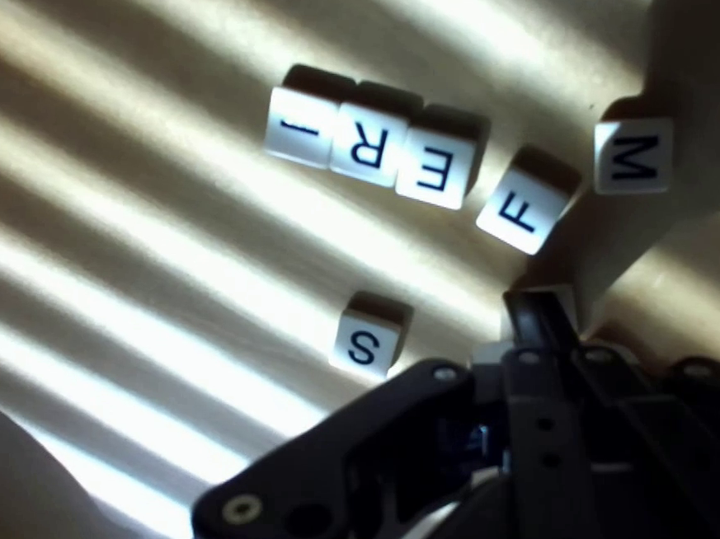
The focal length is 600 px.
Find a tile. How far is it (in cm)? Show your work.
Position in the image: (634, 141)
Opposite edges: (595, 156), (671, 156)
Apparent span = 671 - 595 = 76 px
True span ≈ 1.9 cm
Distance from the camera = focal length · true span / apparent span = 600 · 1.9 / 76 = 15.0 cm
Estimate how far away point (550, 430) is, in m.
0.096
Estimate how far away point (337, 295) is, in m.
0.182
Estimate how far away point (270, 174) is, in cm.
17.1
